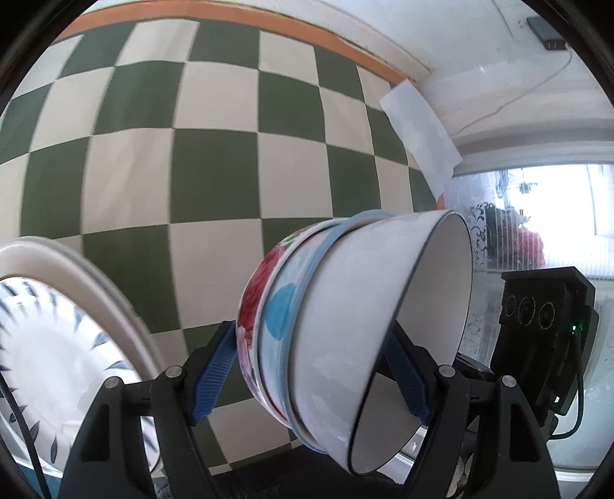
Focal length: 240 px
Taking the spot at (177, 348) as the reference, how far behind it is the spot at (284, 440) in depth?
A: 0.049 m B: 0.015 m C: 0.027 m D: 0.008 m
A

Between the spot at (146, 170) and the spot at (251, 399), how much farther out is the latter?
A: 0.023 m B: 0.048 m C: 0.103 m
B

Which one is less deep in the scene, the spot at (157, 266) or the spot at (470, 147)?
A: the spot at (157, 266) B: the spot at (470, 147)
A

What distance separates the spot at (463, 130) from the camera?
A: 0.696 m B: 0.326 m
B

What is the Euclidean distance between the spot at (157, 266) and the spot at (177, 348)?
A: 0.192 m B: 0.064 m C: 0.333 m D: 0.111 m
B

